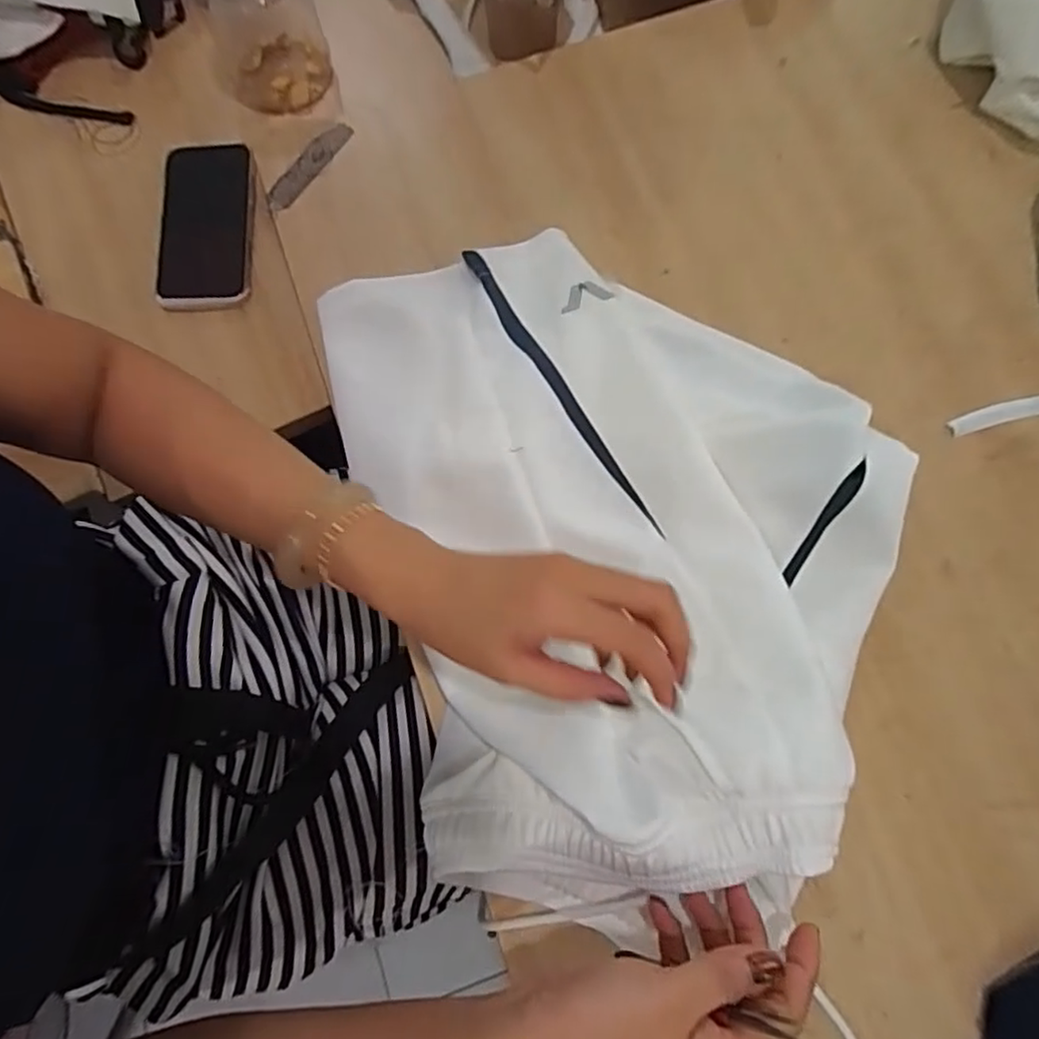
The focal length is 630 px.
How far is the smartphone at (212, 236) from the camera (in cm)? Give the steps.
Edges: (210, 145), (199, 310)
Real span across the view: about 14.6 cm
Span in pixels = sqrt((210 - 199)^2 + (310 - 145)^2) = 165 px
Depth = focal length * real span / span in pixels = 630 * 14.6 / 165 = 55.7 cm
